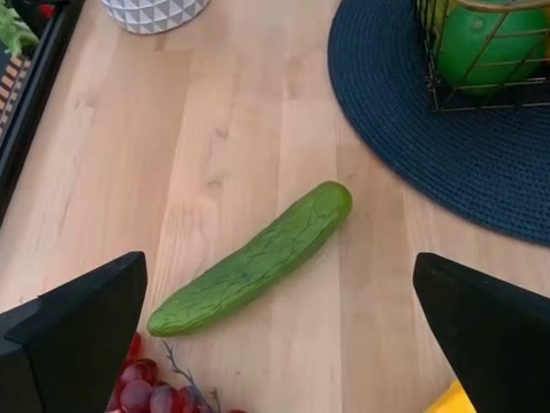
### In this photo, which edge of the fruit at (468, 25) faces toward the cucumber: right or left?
left

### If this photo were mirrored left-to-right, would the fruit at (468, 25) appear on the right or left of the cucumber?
left

